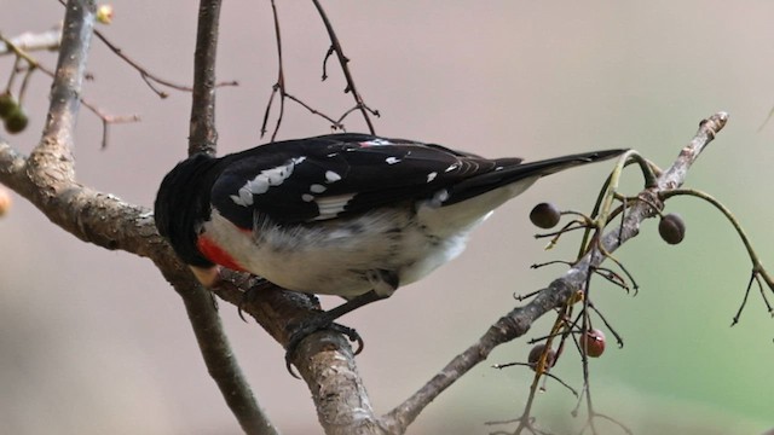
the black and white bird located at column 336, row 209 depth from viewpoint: 52 centimetres
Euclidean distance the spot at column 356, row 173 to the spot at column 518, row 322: 10 centimetres
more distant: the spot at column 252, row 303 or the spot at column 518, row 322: the spot at column 252, row 303
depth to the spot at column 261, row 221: 53 centimetres
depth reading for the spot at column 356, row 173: 52 centimetres
